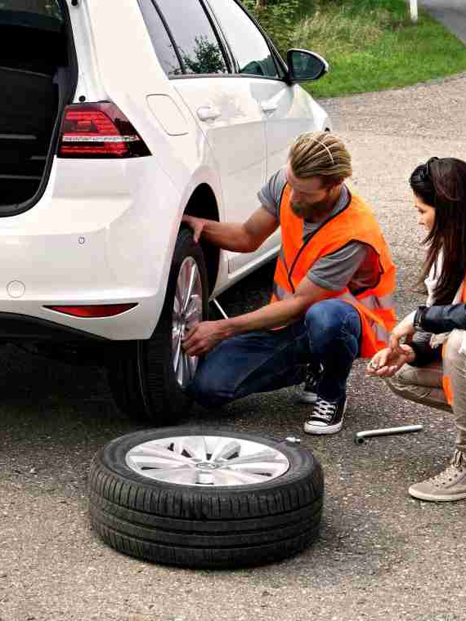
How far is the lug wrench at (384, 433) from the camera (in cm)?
528.5
